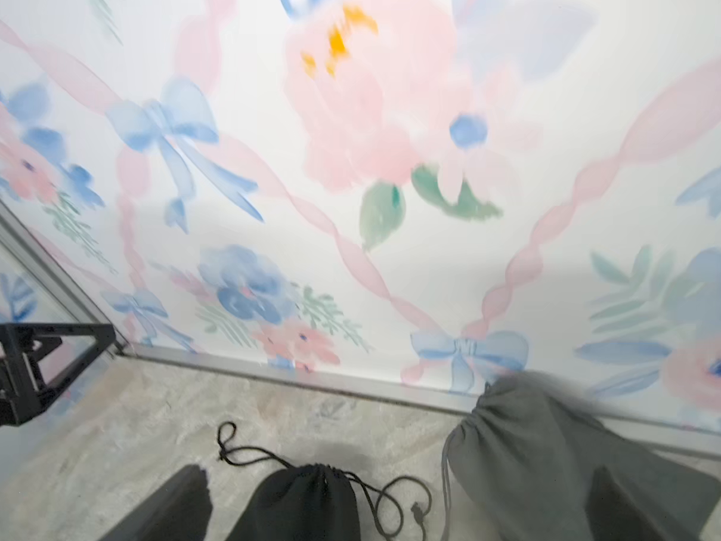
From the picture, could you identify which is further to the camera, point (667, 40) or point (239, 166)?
point (239, 166)

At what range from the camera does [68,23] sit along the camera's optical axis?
1.257ft

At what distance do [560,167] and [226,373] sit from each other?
0.574 metres

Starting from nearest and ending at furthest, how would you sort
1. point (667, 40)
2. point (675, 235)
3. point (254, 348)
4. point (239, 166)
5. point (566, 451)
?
point (667, 40), point (675, 235), point (566, 451), point (239, 166), point (254, 348)

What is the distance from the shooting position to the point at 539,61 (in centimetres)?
23.7

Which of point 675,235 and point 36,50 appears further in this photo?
point 36,50

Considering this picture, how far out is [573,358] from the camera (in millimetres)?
374

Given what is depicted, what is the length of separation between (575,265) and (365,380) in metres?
0.309

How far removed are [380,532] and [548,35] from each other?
0.447m

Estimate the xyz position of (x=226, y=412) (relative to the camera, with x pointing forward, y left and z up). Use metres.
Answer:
(0.616, 0.191, -0.192)

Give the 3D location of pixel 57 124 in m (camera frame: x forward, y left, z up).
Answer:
(0.480, 0.331, 0.151)

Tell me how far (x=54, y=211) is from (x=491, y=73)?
606 millimetres

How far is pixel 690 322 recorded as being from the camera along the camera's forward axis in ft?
0.994

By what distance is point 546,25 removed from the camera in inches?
8.84

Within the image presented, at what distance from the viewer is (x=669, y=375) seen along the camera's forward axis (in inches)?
13.42

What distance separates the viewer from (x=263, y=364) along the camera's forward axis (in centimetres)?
61.6

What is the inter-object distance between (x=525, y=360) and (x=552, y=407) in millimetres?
48

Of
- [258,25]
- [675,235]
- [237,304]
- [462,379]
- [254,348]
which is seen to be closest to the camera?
[675,235]

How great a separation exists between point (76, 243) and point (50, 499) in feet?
1.066

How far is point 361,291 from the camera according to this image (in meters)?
0.438

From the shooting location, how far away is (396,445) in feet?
1.618

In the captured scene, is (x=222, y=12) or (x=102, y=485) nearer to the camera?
(x=222, y=12)

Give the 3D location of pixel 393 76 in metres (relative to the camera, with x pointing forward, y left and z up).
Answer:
(0.283, -0.024, 0.130)
